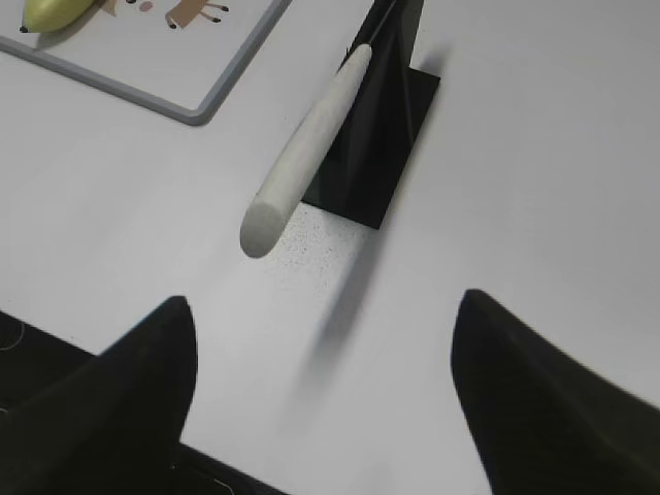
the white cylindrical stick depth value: 22.4 centimeters
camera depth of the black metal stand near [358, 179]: 38.6 centimeters
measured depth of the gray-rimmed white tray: 43.6 centimeters
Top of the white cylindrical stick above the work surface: 14.8 centimeters
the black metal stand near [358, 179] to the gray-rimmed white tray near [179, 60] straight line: 19.1 centimeters
